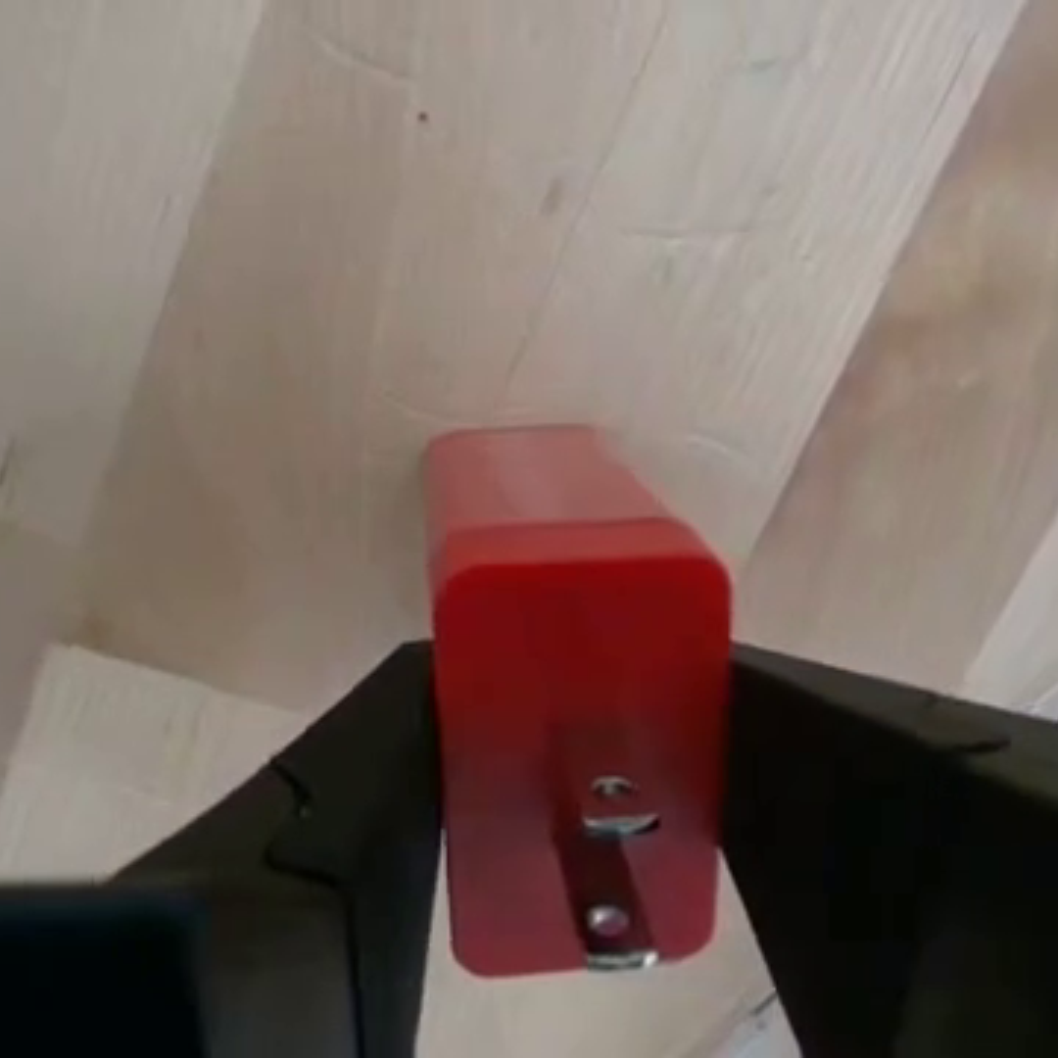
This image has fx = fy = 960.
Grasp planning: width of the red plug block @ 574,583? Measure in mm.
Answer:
Roughly 28mm
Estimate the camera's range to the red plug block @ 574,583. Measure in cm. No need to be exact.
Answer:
Roughly 9cm
